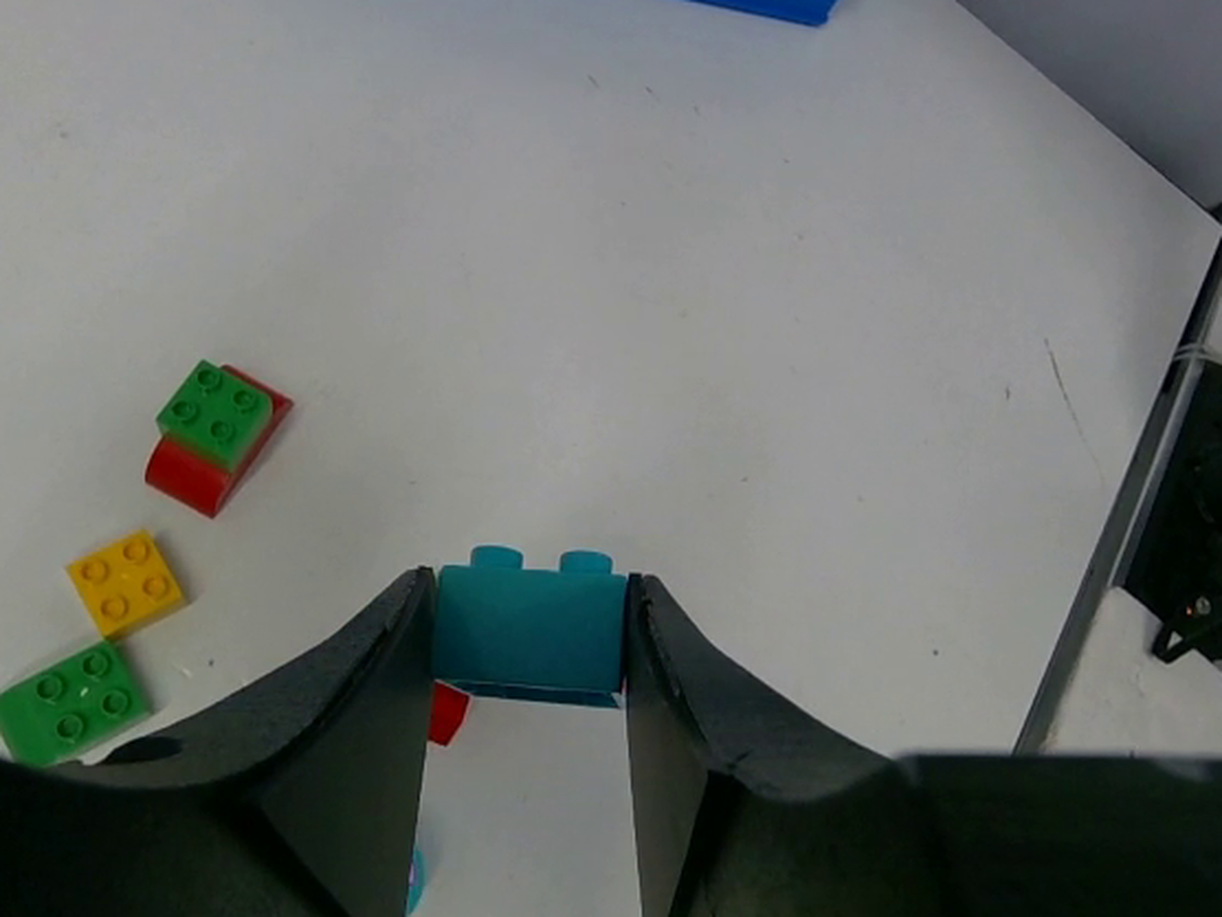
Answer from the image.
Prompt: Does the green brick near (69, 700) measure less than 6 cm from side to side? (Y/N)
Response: Y

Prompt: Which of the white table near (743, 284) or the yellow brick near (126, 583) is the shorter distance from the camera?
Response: yellow brick

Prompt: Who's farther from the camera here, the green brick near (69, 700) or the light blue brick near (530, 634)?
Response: green brick

